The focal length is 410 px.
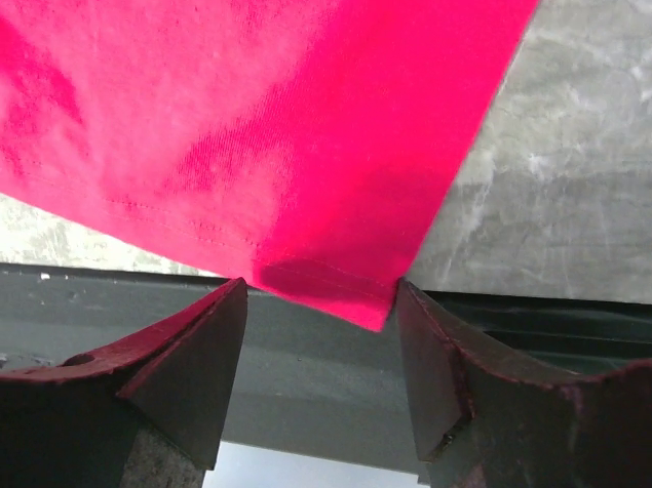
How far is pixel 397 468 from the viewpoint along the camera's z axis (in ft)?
0.690

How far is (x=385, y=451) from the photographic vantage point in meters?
0.206

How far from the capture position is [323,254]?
0.483 ft

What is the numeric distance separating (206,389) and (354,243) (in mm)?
66

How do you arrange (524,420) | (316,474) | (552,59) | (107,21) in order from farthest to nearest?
(316,474) → (107,21) → (552,59) → (524,420)

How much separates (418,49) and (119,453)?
0.108 meters

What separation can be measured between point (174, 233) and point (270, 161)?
0.056 meters

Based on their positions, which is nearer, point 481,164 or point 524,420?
point 524,420

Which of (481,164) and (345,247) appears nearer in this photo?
(481,164)

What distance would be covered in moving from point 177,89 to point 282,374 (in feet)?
0.434

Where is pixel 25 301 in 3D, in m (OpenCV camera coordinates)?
(-0.159, 0.031, 0.215)

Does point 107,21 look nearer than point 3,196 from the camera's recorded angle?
Yes

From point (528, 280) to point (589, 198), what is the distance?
33 millimetres

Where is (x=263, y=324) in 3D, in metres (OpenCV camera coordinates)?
(-0.027, 0.035, 0.178)

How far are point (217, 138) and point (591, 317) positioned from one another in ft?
0.455

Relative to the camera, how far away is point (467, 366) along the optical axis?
0.074m

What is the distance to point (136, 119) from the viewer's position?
0.446ft

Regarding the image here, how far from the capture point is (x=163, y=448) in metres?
0.080

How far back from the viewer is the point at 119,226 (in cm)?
16.5

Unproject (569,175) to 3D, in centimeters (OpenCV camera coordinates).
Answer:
(6.8, -1.9, 11.1)

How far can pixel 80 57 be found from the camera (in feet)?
0.422

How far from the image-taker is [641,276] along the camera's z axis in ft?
0.401

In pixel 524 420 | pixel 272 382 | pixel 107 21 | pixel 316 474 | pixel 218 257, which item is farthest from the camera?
pixel 316 474
